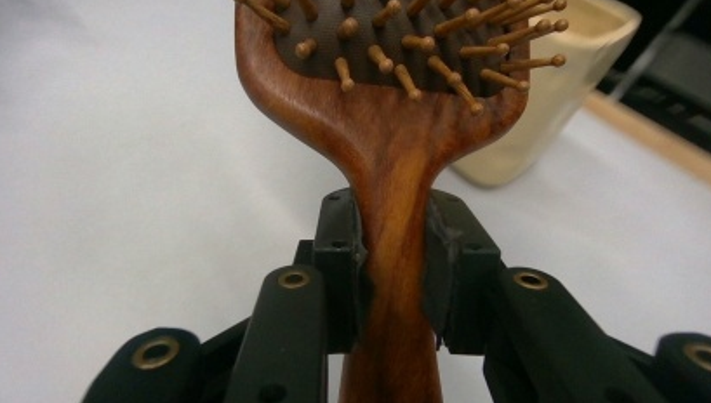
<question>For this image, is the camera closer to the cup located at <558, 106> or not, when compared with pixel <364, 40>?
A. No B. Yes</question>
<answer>A</answer>
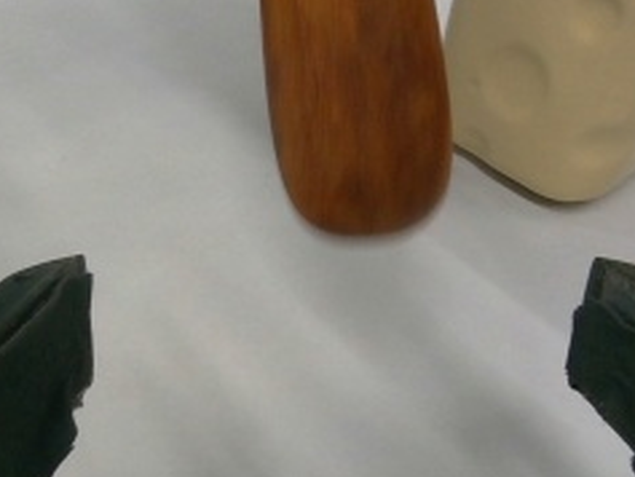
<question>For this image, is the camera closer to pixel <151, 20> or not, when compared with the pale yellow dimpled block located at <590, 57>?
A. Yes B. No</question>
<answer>B</answer>
